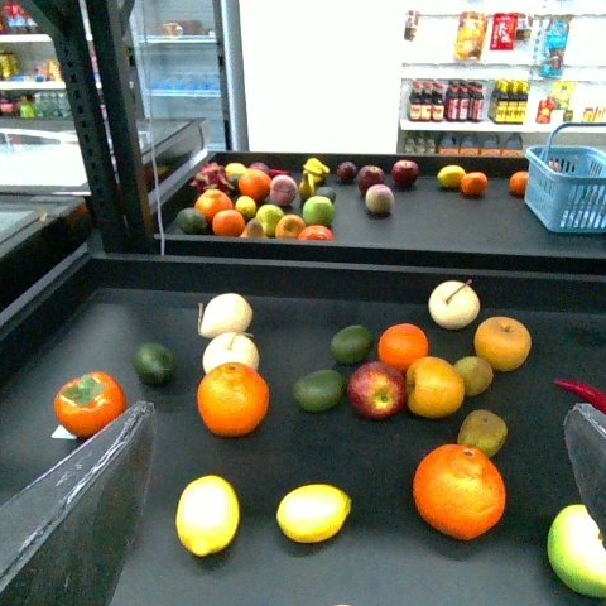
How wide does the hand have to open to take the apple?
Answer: 8.0 centimetres
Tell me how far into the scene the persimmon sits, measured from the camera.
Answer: 67.2 centimetres
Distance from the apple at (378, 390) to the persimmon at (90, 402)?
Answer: 39.1 centimetres
